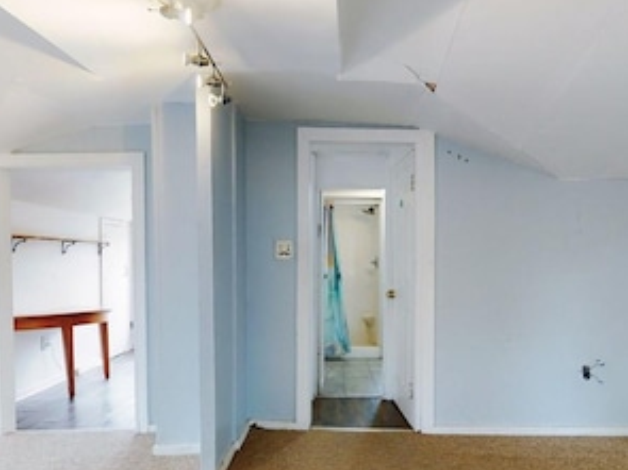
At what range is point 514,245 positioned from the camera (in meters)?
3.06

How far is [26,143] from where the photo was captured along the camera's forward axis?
10.6 feet

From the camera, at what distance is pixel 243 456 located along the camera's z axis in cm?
265

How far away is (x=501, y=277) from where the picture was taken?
3.05m

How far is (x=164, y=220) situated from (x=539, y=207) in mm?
2343

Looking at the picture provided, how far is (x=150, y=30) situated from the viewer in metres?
2.04

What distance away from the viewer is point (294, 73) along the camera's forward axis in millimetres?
2466

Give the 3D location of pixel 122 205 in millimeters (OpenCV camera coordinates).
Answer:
(-1975, -245, 5133)

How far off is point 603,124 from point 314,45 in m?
1.59

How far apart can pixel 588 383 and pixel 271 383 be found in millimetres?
2092

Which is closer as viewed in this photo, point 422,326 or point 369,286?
point 422,326

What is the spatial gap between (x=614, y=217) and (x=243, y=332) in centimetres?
252

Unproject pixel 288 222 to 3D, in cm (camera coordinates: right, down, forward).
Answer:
(-15, -5, 319)

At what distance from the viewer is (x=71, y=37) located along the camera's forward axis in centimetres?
205

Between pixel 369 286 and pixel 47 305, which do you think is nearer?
pixel 47 305

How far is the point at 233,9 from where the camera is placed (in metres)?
1.86

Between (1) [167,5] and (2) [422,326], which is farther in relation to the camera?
(2) [422,326]

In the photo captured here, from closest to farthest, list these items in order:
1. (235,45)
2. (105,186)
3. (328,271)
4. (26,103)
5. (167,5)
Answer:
(167,5) → (235,45) → (26,103) → (105,186) → (328,271)

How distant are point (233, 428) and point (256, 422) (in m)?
0.44

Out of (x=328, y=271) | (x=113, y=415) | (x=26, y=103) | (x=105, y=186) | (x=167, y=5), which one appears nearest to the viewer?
(x=167, y=5)

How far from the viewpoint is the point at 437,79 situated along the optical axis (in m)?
2.42

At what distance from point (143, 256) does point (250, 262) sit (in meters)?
0.66

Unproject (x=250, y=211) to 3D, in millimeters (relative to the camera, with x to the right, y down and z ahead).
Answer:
(-408, -115, 3208)
